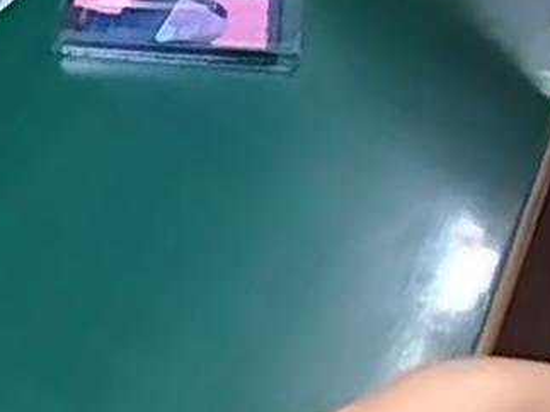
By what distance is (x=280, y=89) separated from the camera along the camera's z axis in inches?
23.49

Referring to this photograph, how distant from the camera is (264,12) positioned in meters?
0.61

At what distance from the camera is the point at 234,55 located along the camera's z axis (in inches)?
23.03

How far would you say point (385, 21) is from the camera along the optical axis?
822 millimetres
